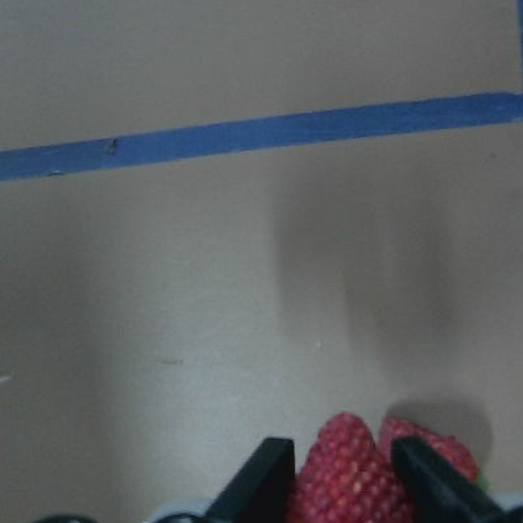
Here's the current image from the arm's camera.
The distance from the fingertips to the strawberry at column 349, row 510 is 0.03 meters.
